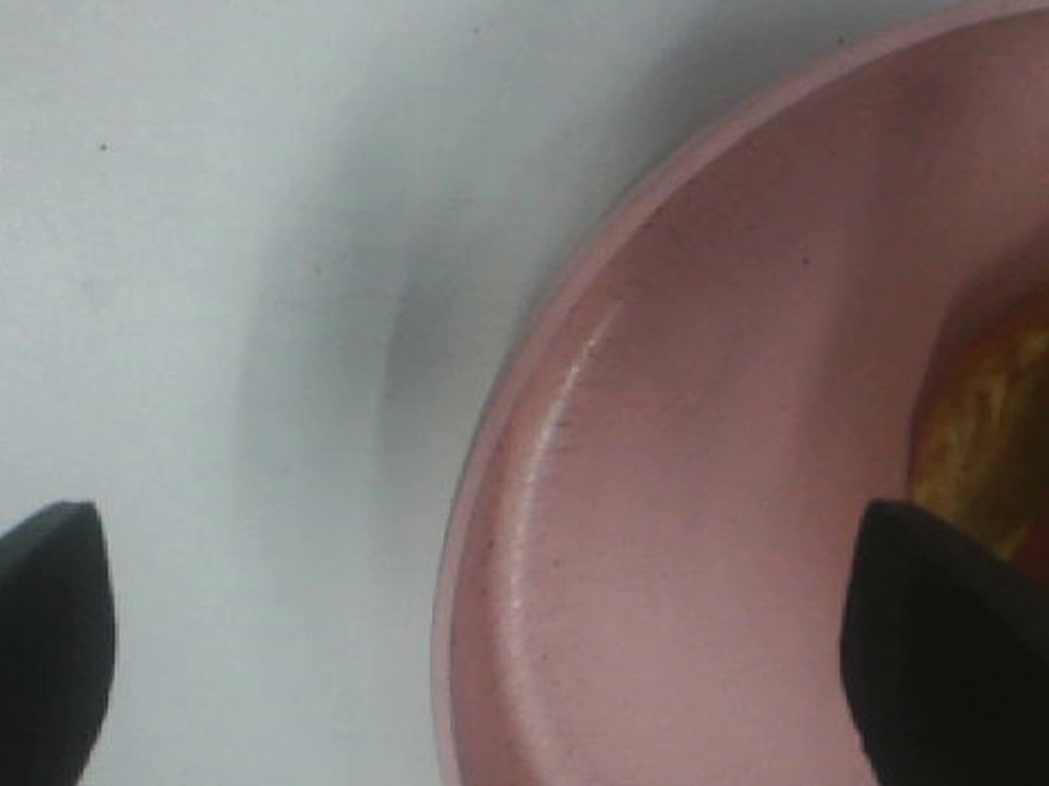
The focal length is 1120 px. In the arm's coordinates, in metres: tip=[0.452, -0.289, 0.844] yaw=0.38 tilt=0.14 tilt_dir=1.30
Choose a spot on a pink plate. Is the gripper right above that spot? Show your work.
Pink plate: pixel (696, 420)
Spot straight below the gripper: (425, 341)
Gap right in the image ≈ 0.051 m
Gap up in the image ≈ -0.016 m
Image right, in the arm's axes = (cos(yaw), sin(yaw)) = (cos(0.38), sin(0.38)) = (0.929, 0.371)
Image up, in the arm's axes = (-sin(yaw), cos(yaw)) = (-0.371, 0.929)
Move = gap right × image right + gap up × image up = 0.051 × (0.929, 0.371) + (-0.016) × (-0.371, 0.929) = (0.053, 0.004) m
New position = tip + move = (0.452, -0.289) + (0.053, 0.004) = (0.505, -0.285) m
Length of the move = √(0.053² + 0.004²) = 0.053 m
Lined up (within 0.02 m)? 0.053 ≥ 0.02, so no
